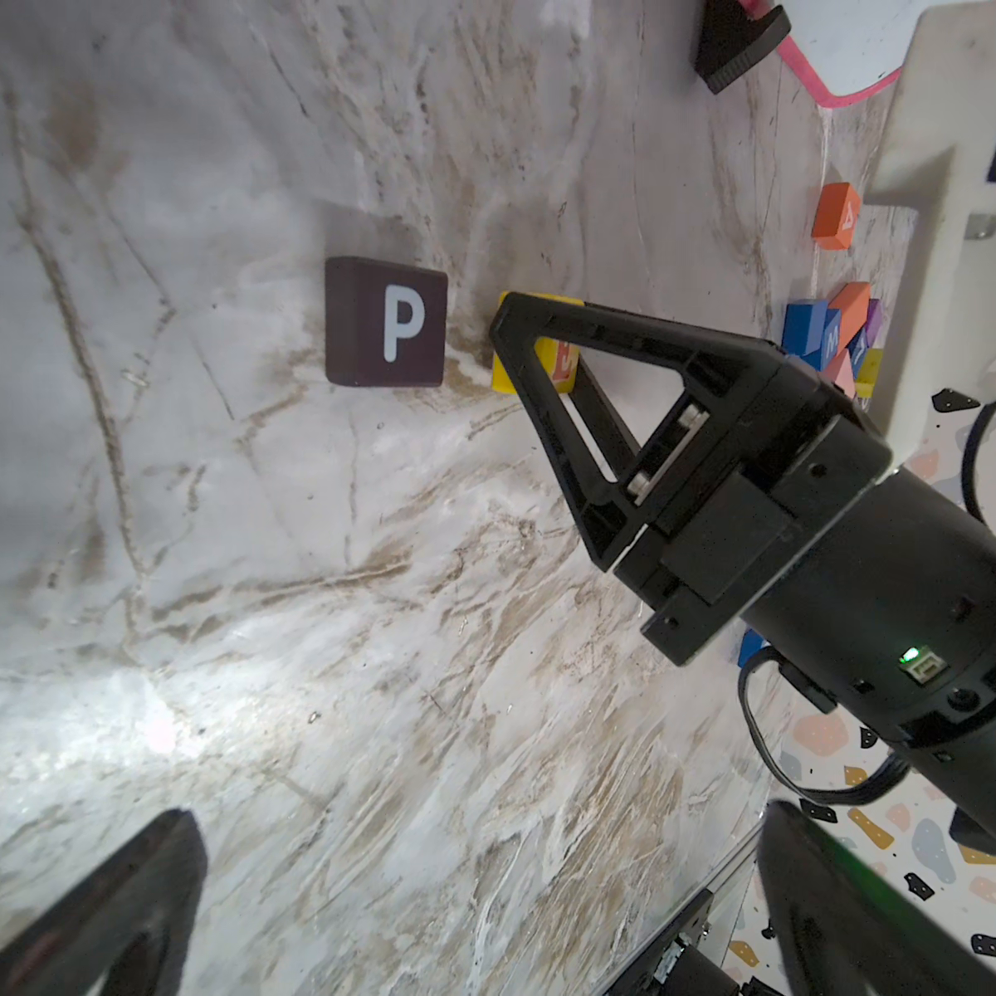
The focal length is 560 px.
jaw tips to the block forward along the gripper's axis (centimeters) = 32.1
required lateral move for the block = right
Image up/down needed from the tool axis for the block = up
